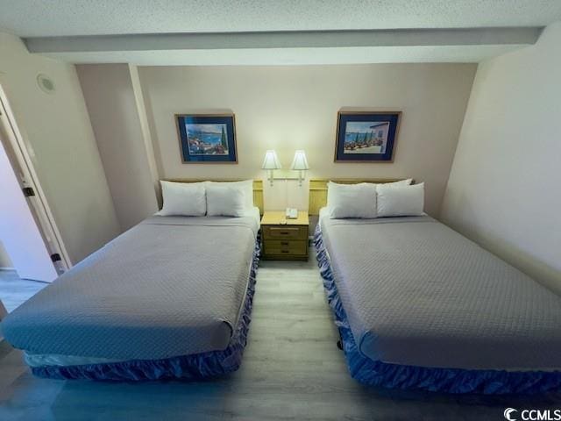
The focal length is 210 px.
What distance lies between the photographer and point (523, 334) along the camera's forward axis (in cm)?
100

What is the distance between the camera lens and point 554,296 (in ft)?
3.85

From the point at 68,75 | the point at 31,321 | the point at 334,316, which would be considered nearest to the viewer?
the point at 31,321

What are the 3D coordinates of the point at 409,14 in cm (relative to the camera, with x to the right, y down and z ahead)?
(87, -133, 141)

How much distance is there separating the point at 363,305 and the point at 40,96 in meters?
3.16

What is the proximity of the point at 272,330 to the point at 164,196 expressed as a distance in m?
1.85

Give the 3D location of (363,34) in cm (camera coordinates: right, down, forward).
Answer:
(66, -140, 166)

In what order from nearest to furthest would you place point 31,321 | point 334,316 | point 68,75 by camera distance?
point 31,321 → point 334,316 → point 68,75

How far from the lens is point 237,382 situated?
4.30 feet

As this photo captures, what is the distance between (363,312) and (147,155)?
2.68 metres

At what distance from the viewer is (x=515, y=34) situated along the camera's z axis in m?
1.60

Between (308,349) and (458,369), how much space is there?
2.85 ft

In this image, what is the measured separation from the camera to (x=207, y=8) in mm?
1336

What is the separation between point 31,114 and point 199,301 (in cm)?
228

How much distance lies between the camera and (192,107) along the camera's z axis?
240cm

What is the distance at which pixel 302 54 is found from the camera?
1.88 m

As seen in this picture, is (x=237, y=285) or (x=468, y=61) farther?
(x=468, y=61)

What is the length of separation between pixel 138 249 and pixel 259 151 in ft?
5.29

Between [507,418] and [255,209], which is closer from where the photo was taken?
[507,418]

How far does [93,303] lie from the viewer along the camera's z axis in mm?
1155

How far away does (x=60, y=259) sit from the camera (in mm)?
2143

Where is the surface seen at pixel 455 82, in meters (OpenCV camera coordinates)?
(1.87, -1.37, 2.22)

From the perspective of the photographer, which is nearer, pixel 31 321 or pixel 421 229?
pixel 31 321
